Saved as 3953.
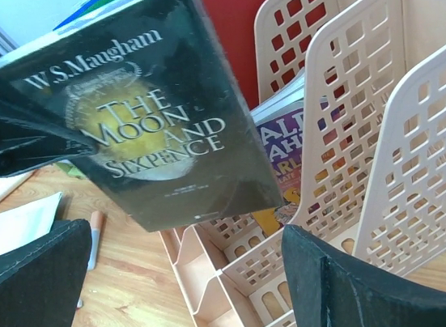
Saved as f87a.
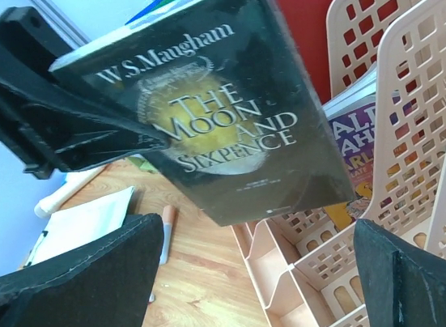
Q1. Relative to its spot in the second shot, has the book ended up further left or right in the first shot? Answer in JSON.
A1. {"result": "left"}

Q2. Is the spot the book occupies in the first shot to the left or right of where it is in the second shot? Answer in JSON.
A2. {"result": "left"}

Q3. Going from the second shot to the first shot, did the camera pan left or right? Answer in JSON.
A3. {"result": "right"}

